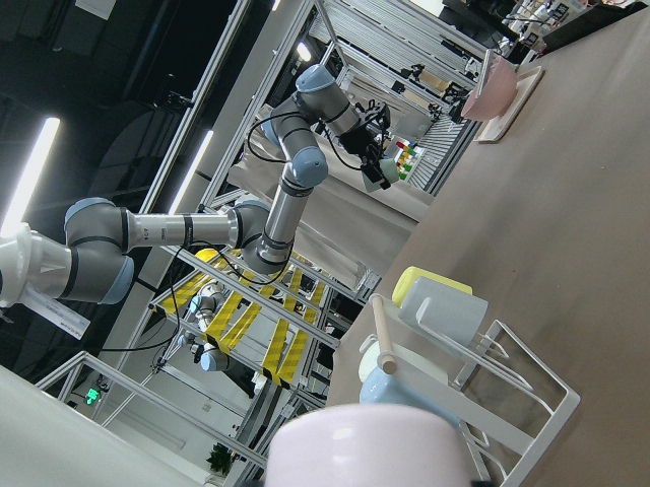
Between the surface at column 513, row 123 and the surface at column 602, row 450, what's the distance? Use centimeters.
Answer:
~101.8 centimeters
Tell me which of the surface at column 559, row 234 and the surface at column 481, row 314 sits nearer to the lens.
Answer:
The surface at column 481, row 314
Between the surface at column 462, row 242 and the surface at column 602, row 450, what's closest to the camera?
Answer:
The surface at column 602, row 450
